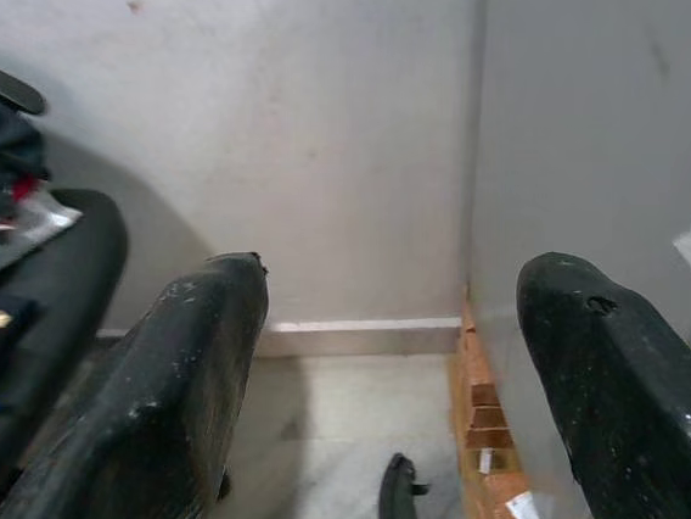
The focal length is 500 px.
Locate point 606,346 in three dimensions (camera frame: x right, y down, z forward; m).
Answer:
(0.036, 0.012, 0.068)

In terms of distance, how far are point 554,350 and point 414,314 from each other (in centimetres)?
85.3

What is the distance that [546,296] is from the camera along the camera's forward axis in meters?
0.086

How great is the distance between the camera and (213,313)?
73 millimetres

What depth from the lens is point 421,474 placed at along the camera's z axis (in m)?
0.831

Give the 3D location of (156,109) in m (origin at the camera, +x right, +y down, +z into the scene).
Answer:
(-0.264, -0.210, 0.703)

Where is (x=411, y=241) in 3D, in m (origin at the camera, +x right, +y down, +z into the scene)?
(0.110, -0.029, 0.825)

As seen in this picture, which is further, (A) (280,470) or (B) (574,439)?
(A) (280,470)

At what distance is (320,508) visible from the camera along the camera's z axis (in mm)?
814

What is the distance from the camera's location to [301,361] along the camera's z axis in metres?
1.012

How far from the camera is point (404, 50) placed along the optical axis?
62.6 cm

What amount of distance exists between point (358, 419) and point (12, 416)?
57.2 centimetres

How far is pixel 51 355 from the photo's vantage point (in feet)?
1.690

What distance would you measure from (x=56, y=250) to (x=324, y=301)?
453 millimetres

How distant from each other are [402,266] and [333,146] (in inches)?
9.74

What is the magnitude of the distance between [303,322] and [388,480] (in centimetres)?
31.8

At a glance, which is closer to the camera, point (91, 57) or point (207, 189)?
point (91, 57)

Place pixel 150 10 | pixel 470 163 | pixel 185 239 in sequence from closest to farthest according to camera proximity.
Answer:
pixel 150 10 < pixel 470 163 < pixel 185 239

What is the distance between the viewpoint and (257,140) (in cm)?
72.5

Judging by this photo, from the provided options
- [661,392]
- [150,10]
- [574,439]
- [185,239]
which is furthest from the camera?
[185,239]

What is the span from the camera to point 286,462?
873mm

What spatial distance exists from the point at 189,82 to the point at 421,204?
37.9cm

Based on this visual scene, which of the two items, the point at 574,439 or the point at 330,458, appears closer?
the point at 574,439
